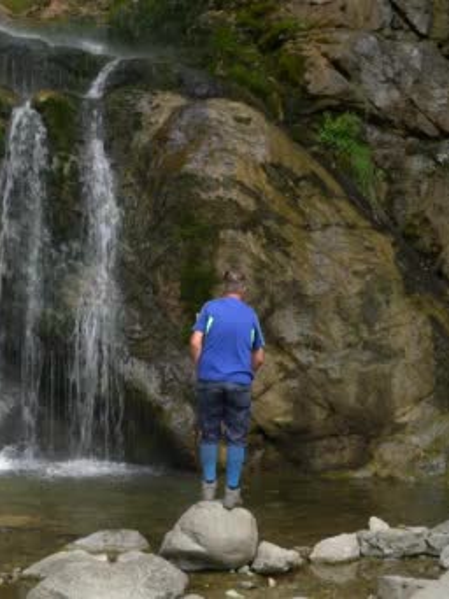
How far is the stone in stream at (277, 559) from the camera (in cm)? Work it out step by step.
Edges: (256, 549), (303, 564)
True size ≈ 30.9 cm
Apparent size = √((303 - 256)² + (564 - 549)²) = 49 px
Focal length ≈ 960 px
Depth = focal length × true size / apparent size = 960 × 30.9 / 49 = 605.4 cm
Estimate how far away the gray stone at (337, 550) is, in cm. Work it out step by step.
Edges: (308, 557), (360, 544)
True size ≈ 35.3 cm
Apparent size = √((360 - 308)² + (557 - 544)²) = 54 px
Depth = focal length × true size / apparent size = 960 × 35.3 / 54 = 627.6 cm
